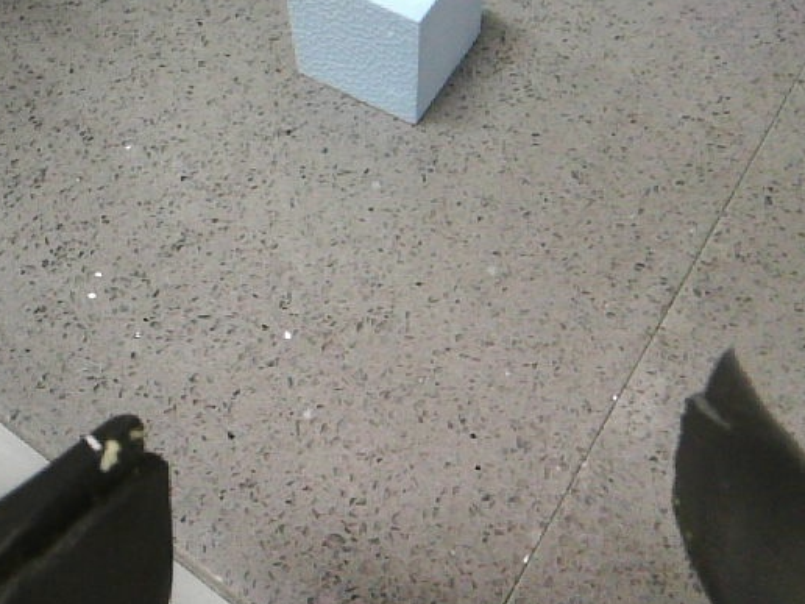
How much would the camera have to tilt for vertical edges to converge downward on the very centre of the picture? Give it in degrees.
26 degrees

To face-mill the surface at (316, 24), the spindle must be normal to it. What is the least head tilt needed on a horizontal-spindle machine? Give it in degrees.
2 degrees

